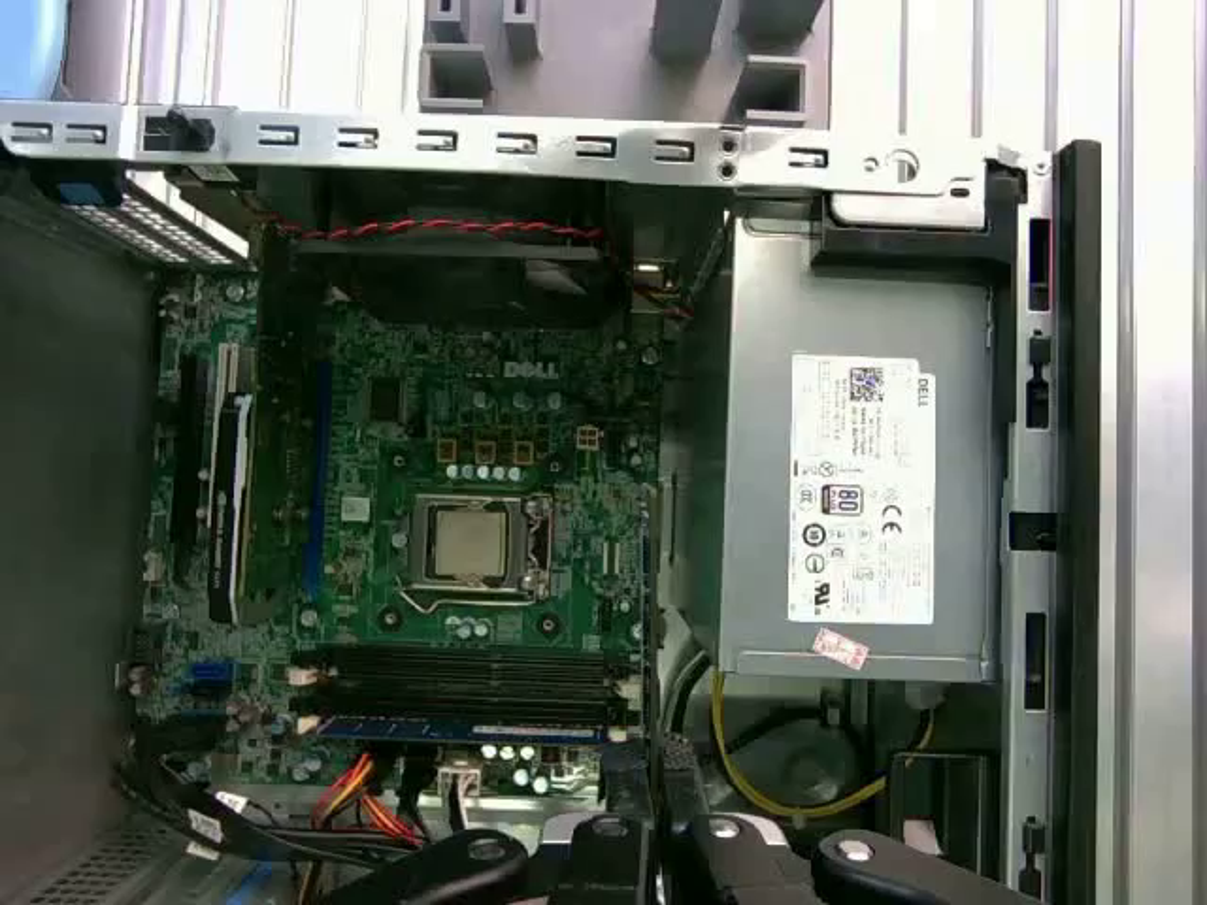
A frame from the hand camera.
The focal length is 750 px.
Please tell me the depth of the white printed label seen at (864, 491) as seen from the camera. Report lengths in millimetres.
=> 218 millimetres
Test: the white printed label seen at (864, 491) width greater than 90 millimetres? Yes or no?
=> no
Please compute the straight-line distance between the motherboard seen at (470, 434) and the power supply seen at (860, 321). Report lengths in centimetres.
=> 19.7 centimetres
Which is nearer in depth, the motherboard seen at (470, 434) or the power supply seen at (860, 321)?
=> the power supply
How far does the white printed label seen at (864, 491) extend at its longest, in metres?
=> 0.078 metres
